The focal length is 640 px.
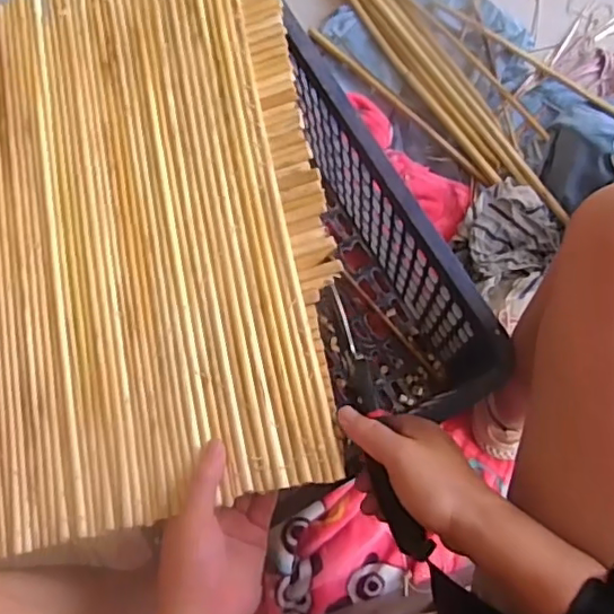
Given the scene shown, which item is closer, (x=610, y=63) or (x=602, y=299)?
(x=602, y=299)

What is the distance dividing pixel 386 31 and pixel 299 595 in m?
0.76

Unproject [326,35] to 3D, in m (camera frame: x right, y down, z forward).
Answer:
(0.032, -0.395, 0.917)

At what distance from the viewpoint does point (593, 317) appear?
1.194 ft

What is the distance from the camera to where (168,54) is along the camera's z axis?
561 millimetres

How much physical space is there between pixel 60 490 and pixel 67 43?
1.272 ft

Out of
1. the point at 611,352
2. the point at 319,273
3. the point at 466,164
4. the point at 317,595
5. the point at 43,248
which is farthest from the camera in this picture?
the point at 466,164

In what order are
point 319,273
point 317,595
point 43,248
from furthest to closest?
point 317,595 > point 43,248 > point 319,273

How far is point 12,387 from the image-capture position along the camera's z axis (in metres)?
0.52

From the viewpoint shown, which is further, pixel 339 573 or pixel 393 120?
pixel 393 120

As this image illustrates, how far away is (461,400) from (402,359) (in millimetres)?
256

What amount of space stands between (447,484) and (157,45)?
440mm

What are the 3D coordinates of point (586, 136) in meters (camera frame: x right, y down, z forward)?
(0.355, -0.217, 0.777)

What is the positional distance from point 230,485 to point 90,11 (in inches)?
17.24

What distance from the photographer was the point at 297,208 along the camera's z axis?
0.51 meters

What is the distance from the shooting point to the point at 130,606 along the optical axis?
1.734 ft

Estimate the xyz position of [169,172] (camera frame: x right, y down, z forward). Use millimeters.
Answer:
(-111, -112, 534)

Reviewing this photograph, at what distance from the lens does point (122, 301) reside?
517mm

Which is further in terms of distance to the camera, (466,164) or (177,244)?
(466,164)

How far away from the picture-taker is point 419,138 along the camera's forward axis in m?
0.87

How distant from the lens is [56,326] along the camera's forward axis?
20.67 inches

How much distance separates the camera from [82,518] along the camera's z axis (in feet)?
1.57

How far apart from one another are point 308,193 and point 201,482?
0.767 ft
